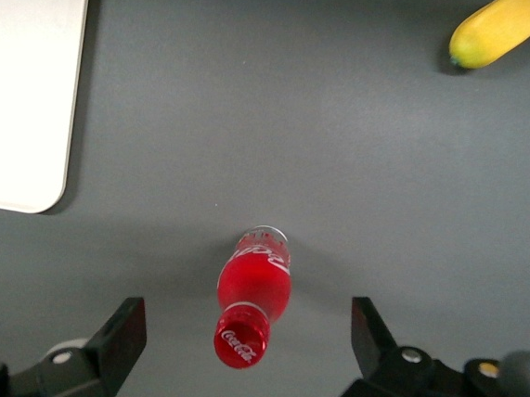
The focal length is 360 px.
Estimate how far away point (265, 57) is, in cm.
35.0
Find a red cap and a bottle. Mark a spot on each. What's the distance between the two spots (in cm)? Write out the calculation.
Red cap: pixel (242, 331), depth ≈ 18.3 cm
Bottle: pixel (255, 282), depth ≈ 23.2 cm
Difference across the image ≈ 1.3 cm
Depth difference = 23.2 − 18.3 = 4.9 cm
Total distance = √(difference across the image² + depth difference²) = √(1.3² + 4.9²) = 5.1 cm
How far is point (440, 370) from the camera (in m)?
0.096
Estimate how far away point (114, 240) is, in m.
0.365
